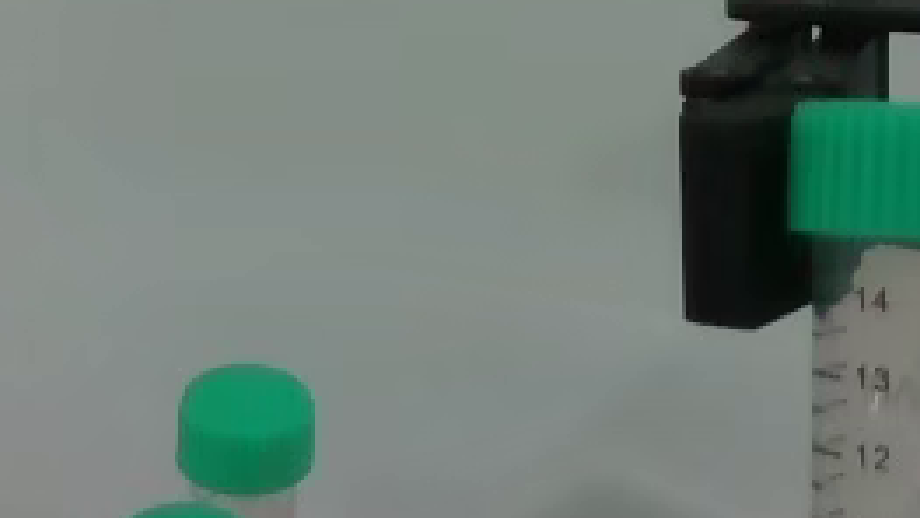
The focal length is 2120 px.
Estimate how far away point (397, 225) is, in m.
0.606
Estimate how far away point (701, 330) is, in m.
0.569
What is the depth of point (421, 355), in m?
0.548
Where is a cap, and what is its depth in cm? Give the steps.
Pixel: (246, 411)
Edge pixels: (180, 430), (313, 430)
Apparent size = 313 - 180 = 133 px
Real size ~ 2.0 cm
Distance from the camera = focal length * real size / apparent size = 2120 * 2.0 / 133 = 31.9 cm
